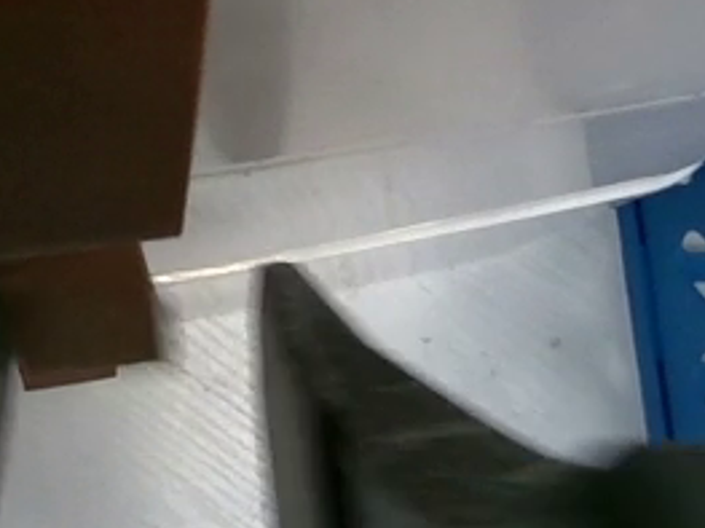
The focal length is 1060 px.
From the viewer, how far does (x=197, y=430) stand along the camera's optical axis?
25.8 cm

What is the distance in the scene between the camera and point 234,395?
0.262m

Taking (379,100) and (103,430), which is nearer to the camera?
(379,100)

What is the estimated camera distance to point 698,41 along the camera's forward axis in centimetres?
11.6

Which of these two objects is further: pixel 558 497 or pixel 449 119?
pixel 449 119

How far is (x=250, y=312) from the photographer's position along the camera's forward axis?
0.267 meters

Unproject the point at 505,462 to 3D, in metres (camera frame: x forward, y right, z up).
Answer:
(0.083, 0.011, -0.015)

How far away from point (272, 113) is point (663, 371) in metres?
0.208

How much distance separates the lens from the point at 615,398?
28.8 cm

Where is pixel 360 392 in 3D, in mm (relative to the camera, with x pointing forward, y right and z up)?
(97, 0, -11)

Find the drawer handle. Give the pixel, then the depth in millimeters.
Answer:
(17, 62), 59 millimeters

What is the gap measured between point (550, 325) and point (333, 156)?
0.174 m

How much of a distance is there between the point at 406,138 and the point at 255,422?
5.96 inches

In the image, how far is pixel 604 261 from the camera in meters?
0.295

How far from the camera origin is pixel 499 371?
0.281m

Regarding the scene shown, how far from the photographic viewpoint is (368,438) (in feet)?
0.280

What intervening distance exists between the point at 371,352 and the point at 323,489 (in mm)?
24
